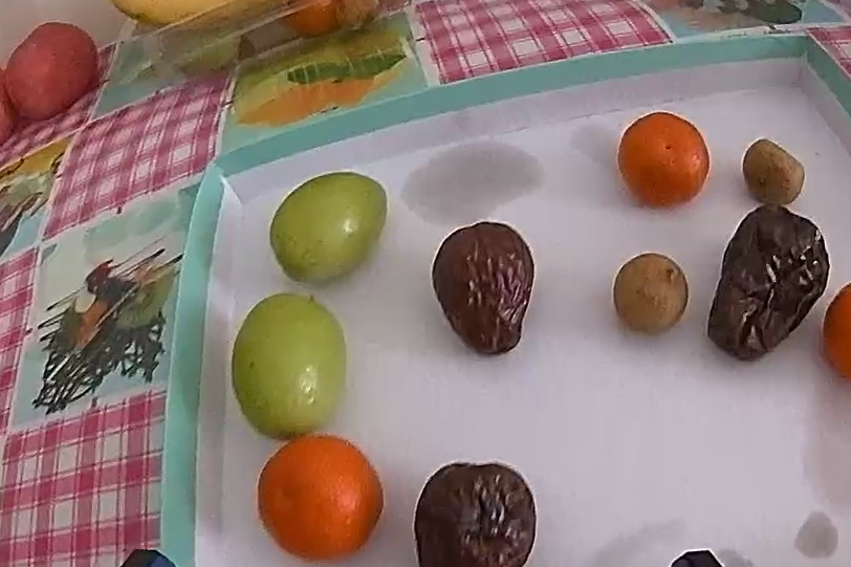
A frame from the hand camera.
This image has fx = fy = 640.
[request] Depth of the tray at pixel (650,448) from the viewer? Use a full sentence.
[reply] Measured from the camera, the tray at pixel (650,448) is 18.9 cm away.
[request] Depth of the orange at pixel (318,485) from the viewer? Use a full sentence.
[reply] Measured from the camera, the orange at pixel (318,485) is 17.8 cm away.
[request] Depth of the wrinkled dark fruit at pixel (475,514) from the viewer? Use a full sentence.
[reply] Measured from the camera, the wrinkled dark fruit at pixel (475,514) is 16.5 cm away.
[request] How broad is the orange at pixel (318,485)? Use a full sentence.
[reply] Measured across, the orange at pixel (318,485) comes to 3.7 cm.
